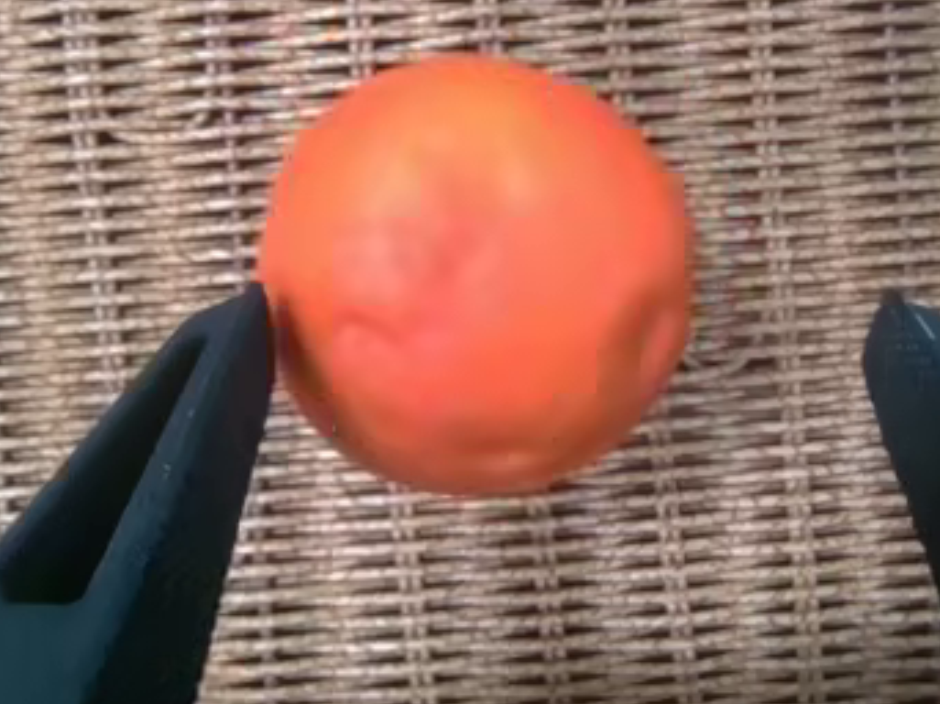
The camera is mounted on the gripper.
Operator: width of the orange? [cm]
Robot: 6.3 cm
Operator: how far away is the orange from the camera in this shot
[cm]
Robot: 12.1 cm
